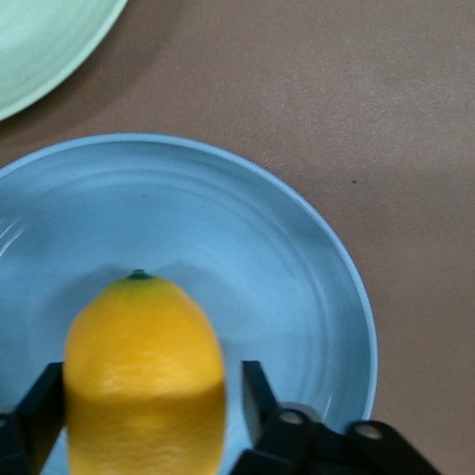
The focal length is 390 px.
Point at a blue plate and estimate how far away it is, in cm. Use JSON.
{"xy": [87, 211], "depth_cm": 15.8}
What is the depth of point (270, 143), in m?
0.17
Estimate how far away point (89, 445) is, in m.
0.12
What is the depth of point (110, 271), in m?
0.17
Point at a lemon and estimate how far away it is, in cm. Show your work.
Position in the image: (145, 374)
Opposite edges: (63, 372), (224, 372)
Span in pixels = 224 - 63 = 161 px
Physical span ≈ 5.4 cm
Distance from the camera = focal length · physical span / span in pixels = 390 · 5.4 / 161 = 13.1 cm
